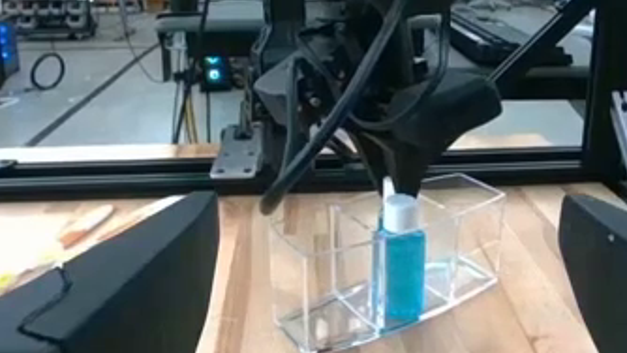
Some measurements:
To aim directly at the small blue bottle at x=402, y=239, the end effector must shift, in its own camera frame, down.
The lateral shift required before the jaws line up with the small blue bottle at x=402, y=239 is 36mm right.
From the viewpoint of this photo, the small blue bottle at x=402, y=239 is 432mm away.
